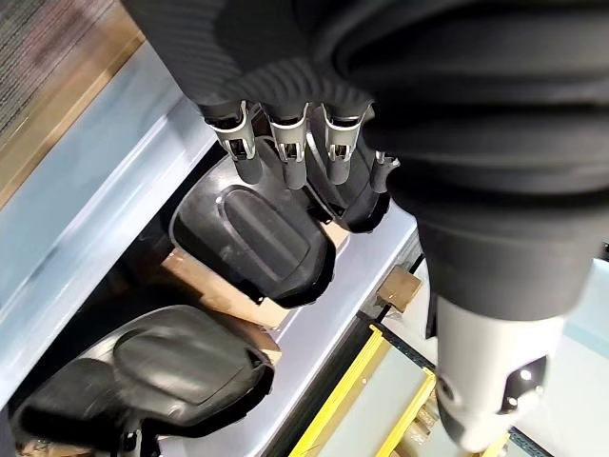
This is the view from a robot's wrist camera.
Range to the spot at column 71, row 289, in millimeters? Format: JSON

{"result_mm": 157}

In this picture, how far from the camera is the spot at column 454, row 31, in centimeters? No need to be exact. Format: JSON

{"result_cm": 4}

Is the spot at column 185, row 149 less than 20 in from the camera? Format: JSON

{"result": true}

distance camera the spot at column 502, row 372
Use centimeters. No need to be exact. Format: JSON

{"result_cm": 6}

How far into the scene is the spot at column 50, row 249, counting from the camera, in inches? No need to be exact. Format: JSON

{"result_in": 6}

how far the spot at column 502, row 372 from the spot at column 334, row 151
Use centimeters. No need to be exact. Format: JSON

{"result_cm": 13}

